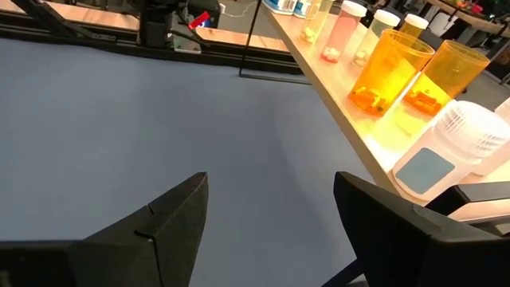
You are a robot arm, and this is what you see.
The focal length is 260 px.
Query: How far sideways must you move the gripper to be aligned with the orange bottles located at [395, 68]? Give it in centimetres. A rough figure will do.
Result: right 11
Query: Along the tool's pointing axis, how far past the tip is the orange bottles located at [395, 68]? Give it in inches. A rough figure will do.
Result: 5
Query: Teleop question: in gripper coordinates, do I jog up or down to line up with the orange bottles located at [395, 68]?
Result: up
